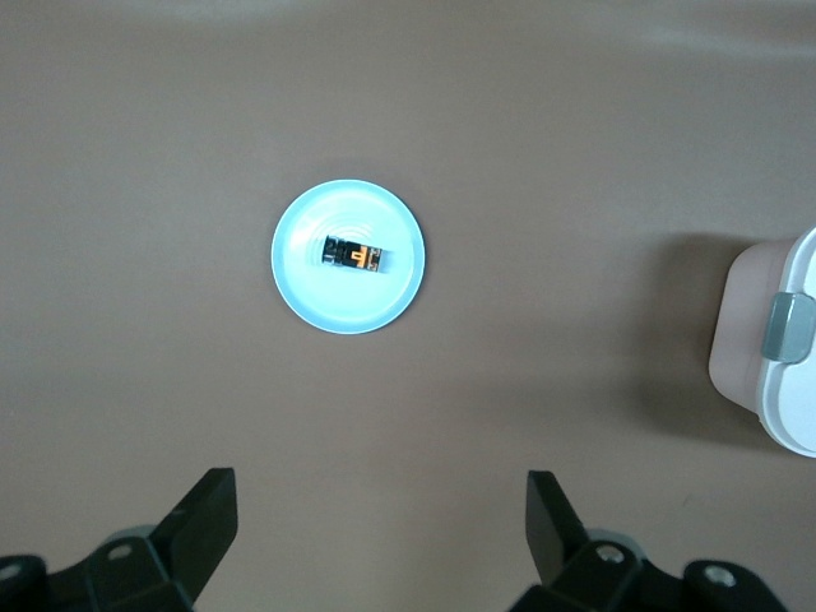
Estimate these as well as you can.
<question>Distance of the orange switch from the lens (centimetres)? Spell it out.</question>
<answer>fifty-eight centimetres</answer>
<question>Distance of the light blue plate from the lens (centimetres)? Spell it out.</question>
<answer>sixty-one centimetres</answer>
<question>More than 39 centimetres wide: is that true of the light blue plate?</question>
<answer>no</answer>
